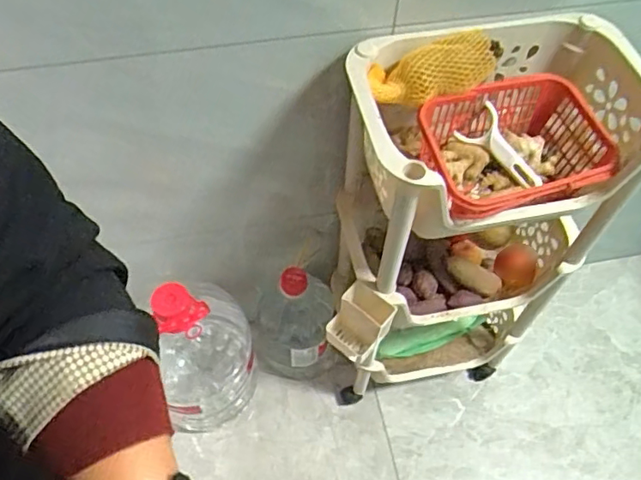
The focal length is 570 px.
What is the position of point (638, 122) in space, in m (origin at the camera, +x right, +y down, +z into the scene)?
(0.405, -0.150, 0.725)

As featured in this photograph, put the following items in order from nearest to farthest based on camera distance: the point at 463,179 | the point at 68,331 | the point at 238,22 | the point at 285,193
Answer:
the point at 68,331
the point at 238,22
the point at 463,179
the point at 285,193

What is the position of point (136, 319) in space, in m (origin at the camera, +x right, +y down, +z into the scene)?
(-0.100, 0.043, 0.310)

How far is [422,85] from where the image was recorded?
2.400 feet

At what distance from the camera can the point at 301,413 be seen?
126.6 cm

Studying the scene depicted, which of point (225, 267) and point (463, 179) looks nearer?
point (463, 179)

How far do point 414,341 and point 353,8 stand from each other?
0.701 metres

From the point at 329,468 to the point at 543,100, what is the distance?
2.767ft

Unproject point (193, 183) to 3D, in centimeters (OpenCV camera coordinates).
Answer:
(-21.1, -9.5, 94.8)

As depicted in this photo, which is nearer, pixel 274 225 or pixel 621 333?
pixel 274 225

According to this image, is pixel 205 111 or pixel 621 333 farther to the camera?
pixel 621 333

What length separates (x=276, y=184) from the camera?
3.353 feet

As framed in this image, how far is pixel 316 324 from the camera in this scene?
4.001 feet

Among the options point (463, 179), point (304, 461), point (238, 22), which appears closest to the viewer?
point (238, 22)

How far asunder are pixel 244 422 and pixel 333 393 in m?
0.206

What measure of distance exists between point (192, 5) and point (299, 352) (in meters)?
0.720

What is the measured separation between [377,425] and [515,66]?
0.792m

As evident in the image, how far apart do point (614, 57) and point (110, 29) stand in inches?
25.24

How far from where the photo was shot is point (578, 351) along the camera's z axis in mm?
1345

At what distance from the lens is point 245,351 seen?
1.231 meters

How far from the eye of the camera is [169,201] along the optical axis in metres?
0.962

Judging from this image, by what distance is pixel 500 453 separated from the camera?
1.217 m

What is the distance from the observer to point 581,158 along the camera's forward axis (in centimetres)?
79.8
